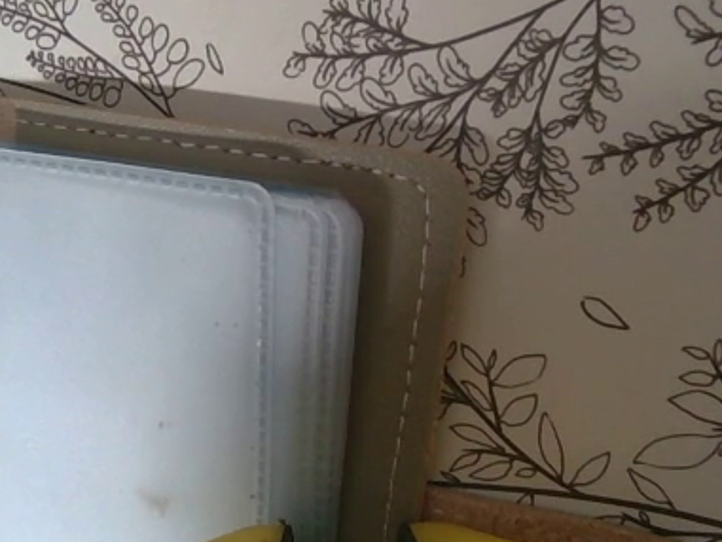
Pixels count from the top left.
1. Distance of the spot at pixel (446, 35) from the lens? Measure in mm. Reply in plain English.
Roughly 82 millimeters from the viewpoint.
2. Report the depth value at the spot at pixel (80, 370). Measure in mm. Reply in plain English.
It's about 92 millimeters away.
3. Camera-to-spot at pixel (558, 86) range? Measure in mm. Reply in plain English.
Close to 80 millimeters.
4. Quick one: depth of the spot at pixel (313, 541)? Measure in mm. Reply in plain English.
Roughly 91 millimeters.
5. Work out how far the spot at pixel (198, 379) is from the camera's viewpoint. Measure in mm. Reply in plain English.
88 millimeters from the camera.
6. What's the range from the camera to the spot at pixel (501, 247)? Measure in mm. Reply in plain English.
85 millimeters from the camera.
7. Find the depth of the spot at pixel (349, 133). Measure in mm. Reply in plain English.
Its depth is about 87 millimeters.
